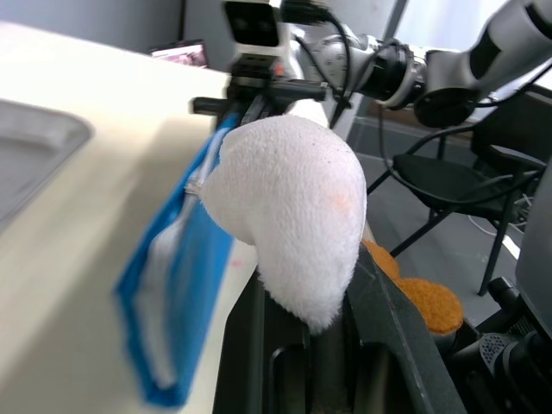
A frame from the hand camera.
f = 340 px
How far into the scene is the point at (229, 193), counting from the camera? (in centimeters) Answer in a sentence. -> The camera is separated from the point at (229, 193) by 7 cm.
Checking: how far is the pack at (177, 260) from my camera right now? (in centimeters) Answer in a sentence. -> The pack at (177, 260) lies at roughly 12 cm from the camera.
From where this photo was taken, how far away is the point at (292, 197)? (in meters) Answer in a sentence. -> The point at (292, 197) has a depth from the camera of 0.06 m.
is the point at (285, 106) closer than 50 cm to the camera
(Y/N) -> Y
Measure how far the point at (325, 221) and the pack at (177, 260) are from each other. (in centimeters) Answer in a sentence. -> As the crow flies, the point at (325, 221) to the pack at (177, 260) is 8 cm.
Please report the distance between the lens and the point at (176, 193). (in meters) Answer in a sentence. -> Seen from the camera, the point at (176, 193) lies at a depth of 0.15 m.
